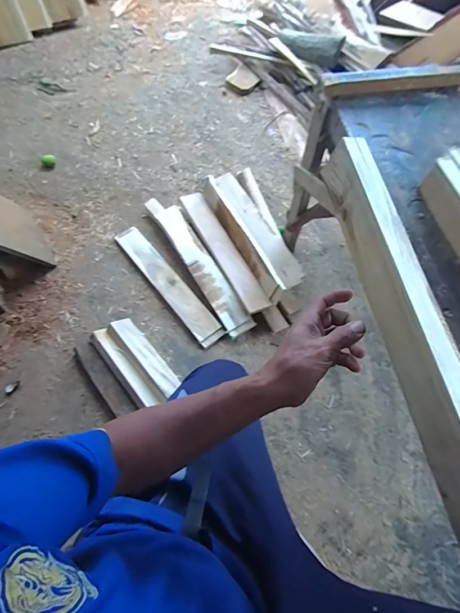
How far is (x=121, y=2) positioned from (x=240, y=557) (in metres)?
2.30

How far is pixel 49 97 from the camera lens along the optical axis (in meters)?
1.43

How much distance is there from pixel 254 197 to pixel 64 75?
1.01 metres

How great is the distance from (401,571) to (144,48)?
6.644 ft

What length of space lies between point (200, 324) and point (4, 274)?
589 millimetres

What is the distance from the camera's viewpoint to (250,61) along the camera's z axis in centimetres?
144.0

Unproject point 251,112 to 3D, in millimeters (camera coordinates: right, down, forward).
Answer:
(83, -742, 1383)

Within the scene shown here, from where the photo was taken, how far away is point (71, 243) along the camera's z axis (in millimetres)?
1141

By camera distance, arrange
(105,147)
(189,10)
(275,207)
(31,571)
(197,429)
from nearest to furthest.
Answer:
(31,571)
(197,429)
(275,207)
(105,147)
(189,10)

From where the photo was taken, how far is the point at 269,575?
518mm

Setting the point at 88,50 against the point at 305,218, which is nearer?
the point at 305,218

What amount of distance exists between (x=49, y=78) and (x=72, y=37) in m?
0.32

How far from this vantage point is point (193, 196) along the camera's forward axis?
3.786 feet

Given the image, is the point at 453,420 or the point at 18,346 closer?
the point at 453,420

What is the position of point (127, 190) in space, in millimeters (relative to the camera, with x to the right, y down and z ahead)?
(-350, -396, 1231)

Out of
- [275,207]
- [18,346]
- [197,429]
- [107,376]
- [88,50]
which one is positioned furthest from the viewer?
[88,50]

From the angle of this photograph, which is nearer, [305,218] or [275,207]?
[305,218]

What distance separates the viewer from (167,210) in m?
1.14

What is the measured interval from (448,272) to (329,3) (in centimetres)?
157.6

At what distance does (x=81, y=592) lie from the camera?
0.862 ft

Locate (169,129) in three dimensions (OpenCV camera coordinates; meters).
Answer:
(-0.227, -0.663, 1.354)

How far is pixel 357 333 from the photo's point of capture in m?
0.38

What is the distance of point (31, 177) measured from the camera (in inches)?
49.48
